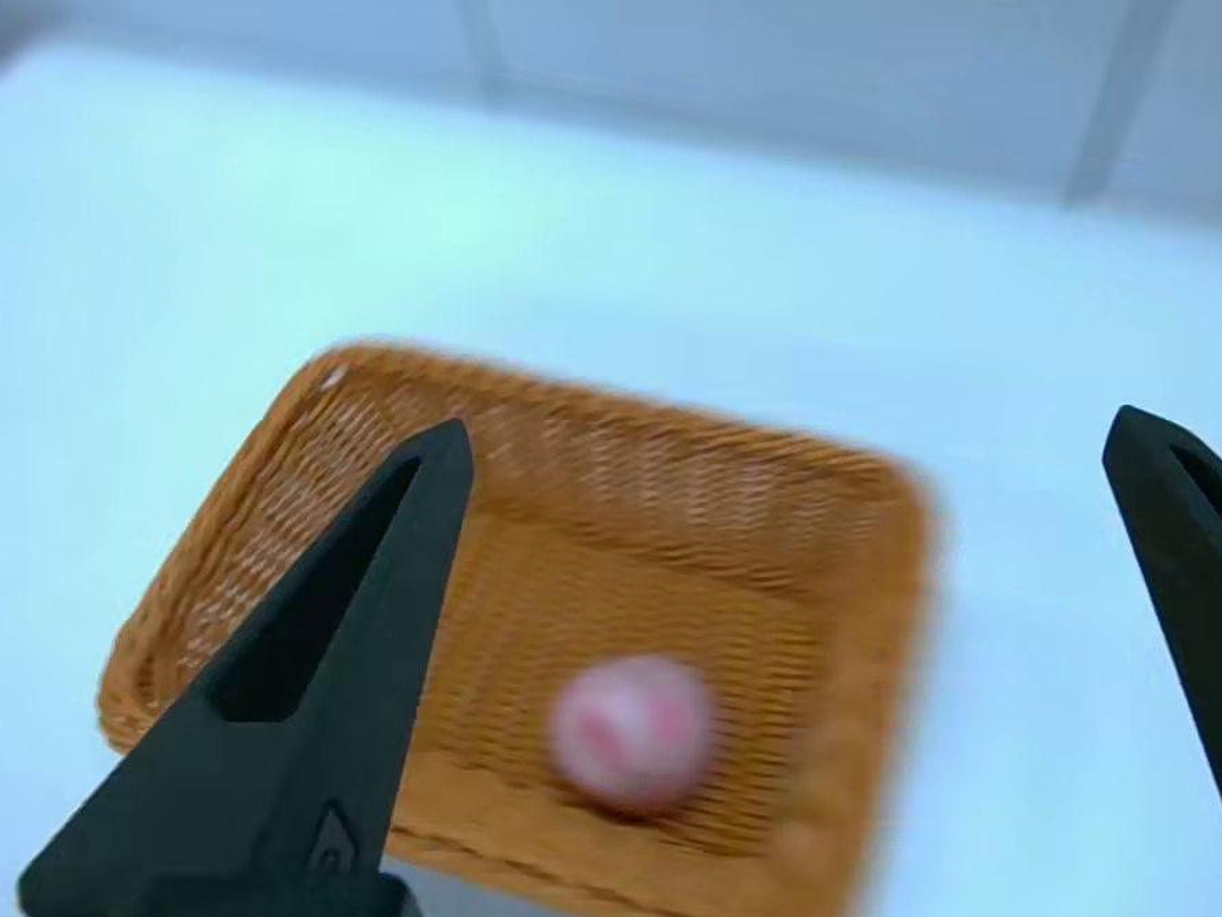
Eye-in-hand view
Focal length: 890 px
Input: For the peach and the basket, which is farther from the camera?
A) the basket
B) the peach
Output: A) the basket
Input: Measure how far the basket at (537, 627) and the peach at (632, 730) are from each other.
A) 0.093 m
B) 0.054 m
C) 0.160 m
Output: A) 0.093 m
